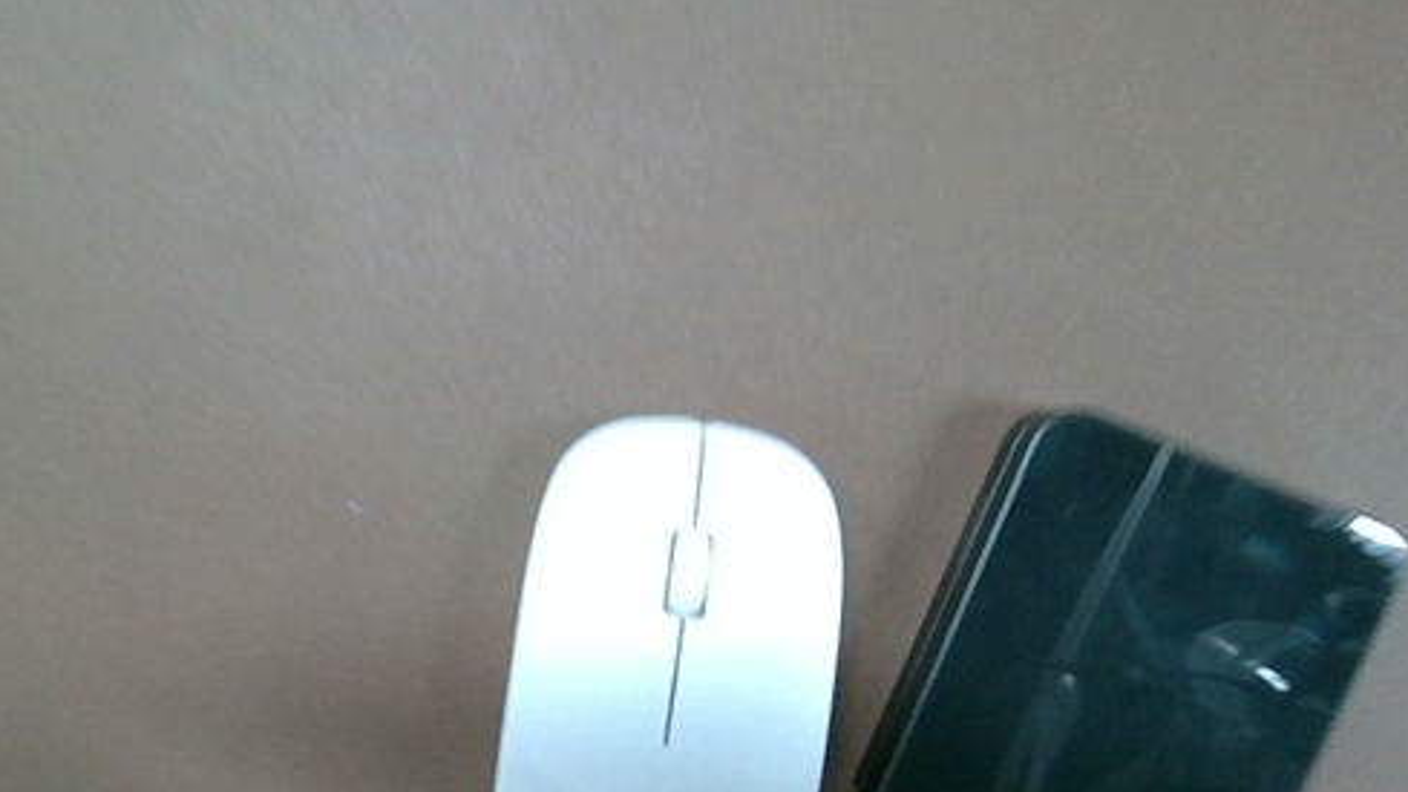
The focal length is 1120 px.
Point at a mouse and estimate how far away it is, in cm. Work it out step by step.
Location: (678, 623)
Opposite edges: (509, 690), (829, 734)
Apparent span = √((829 - 509)² + (734 - 690)²) = 323 px
Physical span ≈ 5.7 cm
Distance from the camera = focal length · physical span / apparent span = 1120 · 5.7 / 323 = 19.8 cm
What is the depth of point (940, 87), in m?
0.211
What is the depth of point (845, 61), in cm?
21.1
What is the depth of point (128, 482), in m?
0.225
